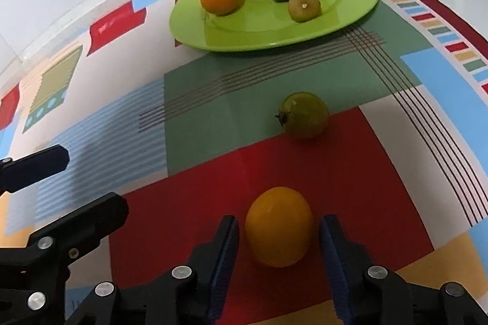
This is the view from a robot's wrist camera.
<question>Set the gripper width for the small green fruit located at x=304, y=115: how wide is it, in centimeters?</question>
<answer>I'd put it at 2.8 cm.</answer>
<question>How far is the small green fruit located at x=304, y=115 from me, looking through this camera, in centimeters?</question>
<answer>The camera is 14.4 cm from the small green fruit located at x=304, y=115.</answer>
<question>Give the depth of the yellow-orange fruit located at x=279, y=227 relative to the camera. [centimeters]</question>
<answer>About 10.6 cm from the camera.</answer>
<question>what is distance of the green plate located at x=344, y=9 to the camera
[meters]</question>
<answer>0.204 m from the camera.</answer>
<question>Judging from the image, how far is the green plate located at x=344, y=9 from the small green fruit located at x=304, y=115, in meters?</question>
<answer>roughly 0.127 m</answer>
